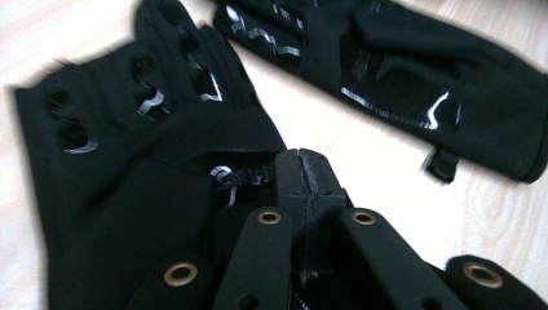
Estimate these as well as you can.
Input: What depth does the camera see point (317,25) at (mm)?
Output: Its depth is about 158 millimeters.
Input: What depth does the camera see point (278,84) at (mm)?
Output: Its depth is about 151 millimeters.
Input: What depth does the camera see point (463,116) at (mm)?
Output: Its depth is about 153 millimeters.
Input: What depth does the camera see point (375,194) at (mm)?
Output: Its depth is about 134 millimeters.
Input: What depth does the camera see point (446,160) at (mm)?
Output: Its depth is about 145 millimeters.
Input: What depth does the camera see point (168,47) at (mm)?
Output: Its depth is about 129 millimeters.
